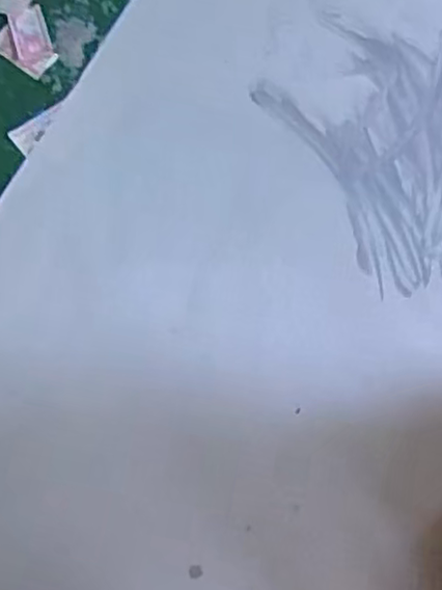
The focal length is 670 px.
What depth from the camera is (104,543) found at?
0.463m

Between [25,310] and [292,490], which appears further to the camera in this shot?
[25,310]

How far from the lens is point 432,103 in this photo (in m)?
0.604

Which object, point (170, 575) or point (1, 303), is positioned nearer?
point (170, 575)

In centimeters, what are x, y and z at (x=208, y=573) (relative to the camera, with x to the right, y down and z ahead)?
(-0.9, 19.5, 45.1)

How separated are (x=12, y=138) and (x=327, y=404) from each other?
3.662ft

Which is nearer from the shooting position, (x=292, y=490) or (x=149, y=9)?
(x=292, y=490)

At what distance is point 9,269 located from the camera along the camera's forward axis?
56.8 cm

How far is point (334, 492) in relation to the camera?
46.9 cm

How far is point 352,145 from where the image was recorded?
0.589 metres

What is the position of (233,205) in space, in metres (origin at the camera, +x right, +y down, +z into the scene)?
(0.012, -0.074, 0.585)

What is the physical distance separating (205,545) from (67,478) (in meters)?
0.112

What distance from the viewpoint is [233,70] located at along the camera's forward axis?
2.040ft

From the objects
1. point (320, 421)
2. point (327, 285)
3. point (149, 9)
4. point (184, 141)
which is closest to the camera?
point (320, 421)

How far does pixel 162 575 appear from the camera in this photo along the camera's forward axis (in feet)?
1.482

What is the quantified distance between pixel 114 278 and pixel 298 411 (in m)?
0.186

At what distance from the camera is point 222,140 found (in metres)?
0.598

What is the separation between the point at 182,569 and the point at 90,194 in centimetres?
31.5

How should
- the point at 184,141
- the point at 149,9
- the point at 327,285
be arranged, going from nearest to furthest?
the point at 327,285 < the point at 184,141 < the point at 149,9

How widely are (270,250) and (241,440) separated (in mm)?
164

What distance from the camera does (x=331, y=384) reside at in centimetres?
50.7

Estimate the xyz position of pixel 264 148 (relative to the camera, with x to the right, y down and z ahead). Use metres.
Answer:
(0.038, -0.123, 0.596)

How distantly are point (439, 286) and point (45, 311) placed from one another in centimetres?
31.3
